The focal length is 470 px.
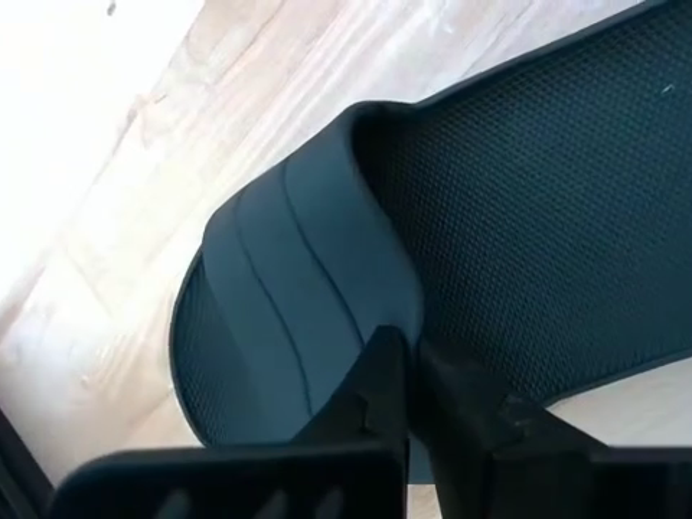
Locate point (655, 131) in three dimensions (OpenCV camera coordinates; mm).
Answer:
(77, -32, 112)

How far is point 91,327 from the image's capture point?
237 mm

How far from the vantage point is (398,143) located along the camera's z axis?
0.13 m

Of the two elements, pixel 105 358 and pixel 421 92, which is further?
pixel 105 358

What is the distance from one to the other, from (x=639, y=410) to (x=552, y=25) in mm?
119

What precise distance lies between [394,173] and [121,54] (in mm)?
140

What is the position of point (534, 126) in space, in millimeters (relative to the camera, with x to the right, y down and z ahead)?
(50, -35, 121)

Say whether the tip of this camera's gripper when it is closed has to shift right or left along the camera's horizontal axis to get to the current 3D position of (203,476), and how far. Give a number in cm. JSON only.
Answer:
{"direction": "left", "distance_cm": 2.6}

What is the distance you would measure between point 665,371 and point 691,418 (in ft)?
0.05

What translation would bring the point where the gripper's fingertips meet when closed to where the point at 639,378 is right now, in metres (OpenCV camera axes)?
(0.074, 0.016, 0.028)

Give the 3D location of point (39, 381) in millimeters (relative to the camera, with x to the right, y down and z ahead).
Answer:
(-168, 67, 263)

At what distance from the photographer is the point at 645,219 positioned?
4.59 inches

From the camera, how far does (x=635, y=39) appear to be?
111mm

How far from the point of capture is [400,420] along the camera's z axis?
6.4 cm

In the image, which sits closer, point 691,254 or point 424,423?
point 424,423

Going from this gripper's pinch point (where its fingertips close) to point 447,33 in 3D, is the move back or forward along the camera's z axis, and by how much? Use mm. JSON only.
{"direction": "forward", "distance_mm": 36}

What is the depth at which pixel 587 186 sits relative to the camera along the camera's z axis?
119mm

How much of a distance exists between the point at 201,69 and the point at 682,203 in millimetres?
170

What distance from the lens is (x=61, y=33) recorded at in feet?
0.70

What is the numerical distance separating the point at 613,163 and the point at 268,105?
0.12m

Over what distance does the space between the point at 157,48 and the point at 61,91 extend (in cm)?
6.1

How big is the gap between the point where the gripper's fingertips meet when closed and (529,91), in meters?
0.07

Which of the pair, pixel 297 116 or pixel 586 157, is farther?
pixel 297 116

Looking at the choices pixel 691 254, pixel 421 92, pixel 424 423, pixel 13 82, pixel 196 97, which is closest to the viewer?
pixel 424 423

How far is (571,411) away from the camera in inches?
5.74

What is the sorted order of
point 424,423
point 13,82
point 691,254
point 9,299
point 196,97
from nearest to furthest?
point 424,423 < point 691,254 < point 196,97 < point 13,82 < point 9,299

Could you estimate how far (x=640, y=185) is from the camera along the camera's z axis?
0.12m
